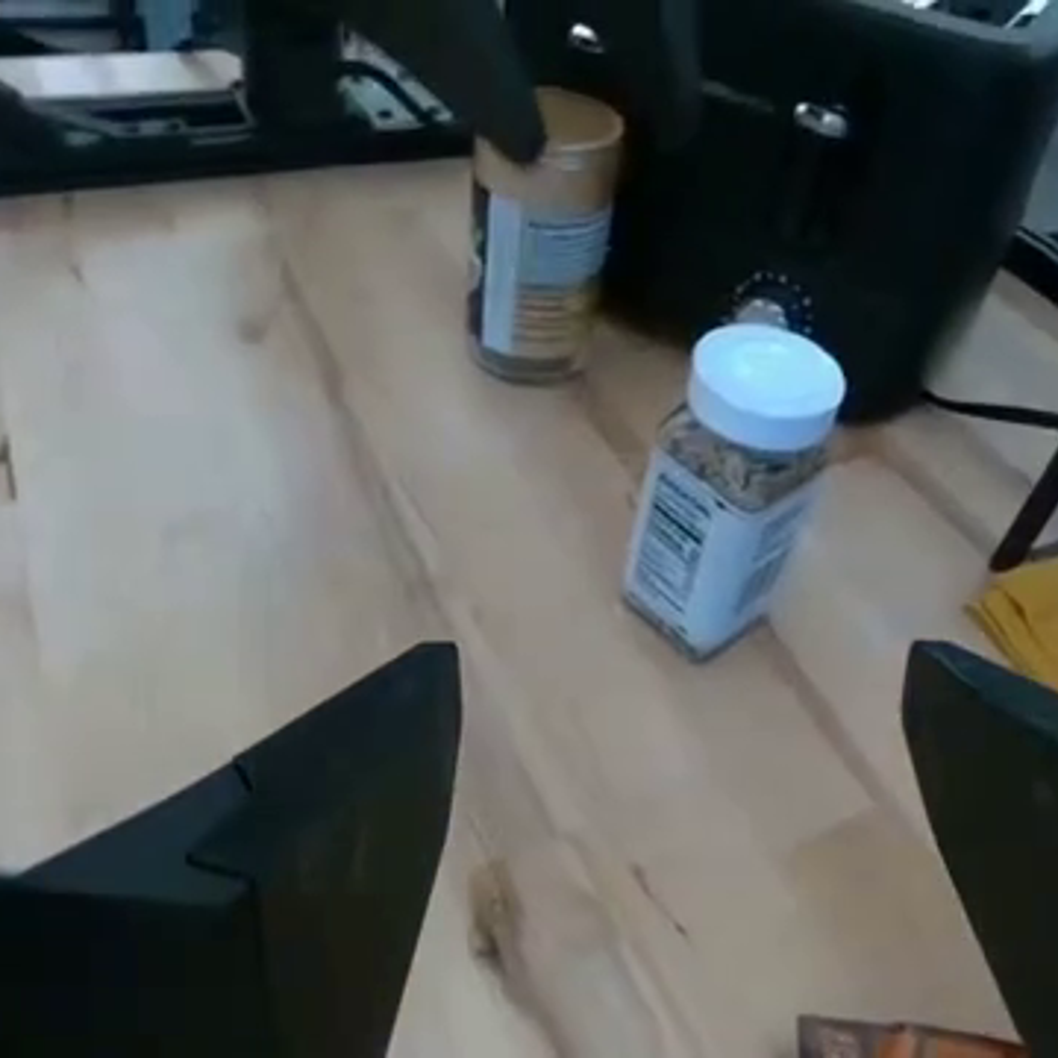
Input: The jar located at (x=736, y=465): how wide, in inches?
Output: 2.1 in
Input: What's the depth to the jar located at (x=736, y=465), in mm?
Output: 273 mm
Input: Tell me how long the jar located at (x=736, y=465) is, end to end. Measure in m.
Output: 0.111 m
